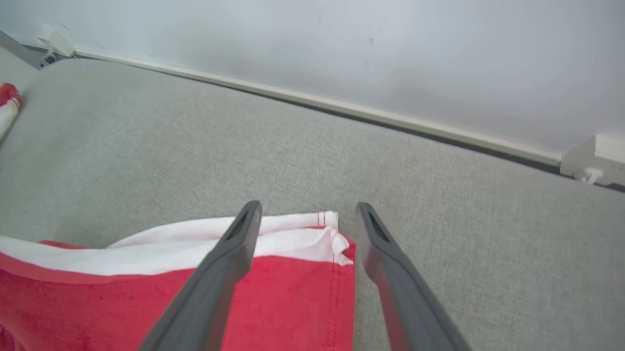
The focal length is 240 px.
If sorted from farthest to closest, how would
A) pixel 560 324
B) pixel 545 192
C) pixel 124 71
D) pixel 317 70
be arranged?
pixel 317 70, pixel 124 71, pixel 545 192, pixel 560 324

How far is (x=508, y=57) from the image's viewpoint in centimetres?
31.5

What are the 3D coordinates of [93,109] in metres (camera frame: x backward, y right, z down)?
(-0.307, -0.290, -0.089)

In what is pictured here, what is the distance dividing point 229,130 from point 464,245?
10.05 inches

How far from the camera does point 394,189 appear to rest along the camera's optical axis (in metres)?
0.22

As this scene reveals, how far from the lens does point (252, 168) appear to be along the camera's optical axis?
0.800ft

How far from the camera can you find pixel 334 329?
17.4 cm

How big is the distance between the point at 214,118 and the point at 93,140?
15.1cm

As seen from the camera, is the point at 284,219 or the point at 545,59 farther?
the point at 545,59

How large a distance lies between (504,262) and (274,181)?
0.21 metres

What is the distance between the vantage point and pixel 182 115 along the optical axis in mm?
286

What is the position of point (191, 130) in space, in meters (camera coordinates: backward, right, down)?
(-0.273, -0.137, -0.052)

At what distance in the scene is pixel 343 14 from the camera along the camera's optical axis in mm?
360

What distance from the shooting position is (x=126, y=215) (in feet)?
0.76

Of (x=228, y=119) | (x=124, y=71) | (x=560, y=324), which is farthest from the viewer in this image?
(x=124, y=71)

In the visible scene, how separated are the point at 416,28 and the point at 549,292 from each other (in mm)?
342

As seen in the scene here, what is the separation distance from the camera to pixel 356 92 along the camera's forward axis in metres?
0.52

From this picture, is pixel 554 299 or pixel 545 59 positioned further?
pixel 545 59

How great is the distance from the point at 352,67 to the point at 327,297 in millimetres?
412

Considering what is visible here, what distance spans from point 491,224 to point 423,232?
60 millimetres

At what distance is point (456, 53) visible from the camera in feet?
1.13

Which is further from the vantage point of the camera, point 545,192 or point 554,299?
point 545,192

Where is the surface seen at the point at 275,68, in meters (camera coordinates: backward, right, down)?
(-0.552, -0.084, -0.252)
